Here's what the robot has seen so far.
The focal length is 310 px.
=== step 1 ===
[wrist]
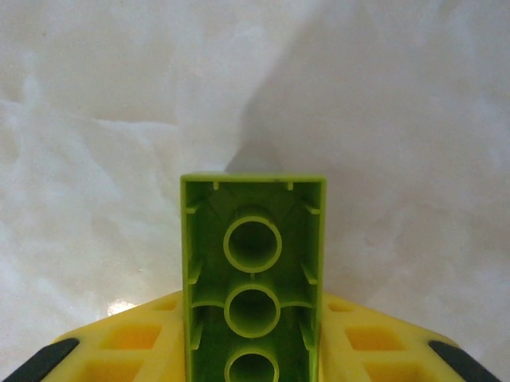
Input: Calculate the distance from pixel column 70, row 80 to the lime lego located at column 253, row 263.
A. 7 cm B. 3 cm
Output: A
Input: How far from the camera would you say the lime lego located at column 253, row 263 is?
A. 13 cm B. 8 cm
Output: B
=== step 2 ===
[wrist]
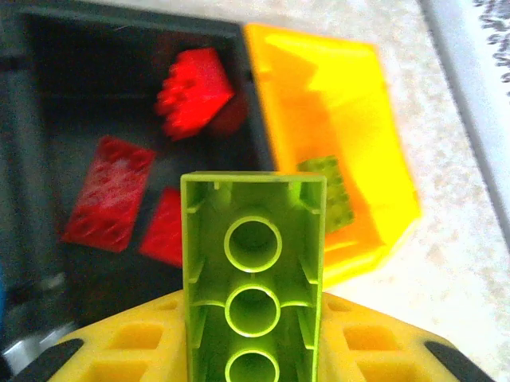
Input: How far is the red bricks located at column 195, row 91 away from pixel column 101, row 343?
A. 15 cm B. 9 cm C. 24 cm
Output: A
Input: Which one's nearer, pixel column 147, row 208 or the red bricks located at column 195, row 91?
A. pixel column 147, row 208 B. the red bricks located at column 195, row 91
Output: B
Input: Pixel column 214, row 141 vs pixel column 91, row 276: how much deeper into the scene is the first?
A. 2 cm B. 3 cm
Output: B
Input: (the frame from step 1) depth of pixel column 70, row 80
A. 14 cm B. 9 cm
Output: B
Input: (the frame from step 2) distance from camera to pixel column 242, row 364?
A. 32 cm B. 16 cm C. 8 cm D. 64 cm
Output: C
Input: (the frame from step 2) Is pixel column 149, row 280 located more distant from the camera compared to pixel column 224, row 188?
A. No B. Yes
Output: B
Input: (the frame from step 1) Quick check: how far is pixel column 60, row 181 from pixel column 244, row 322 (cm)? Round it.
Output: 7 cm
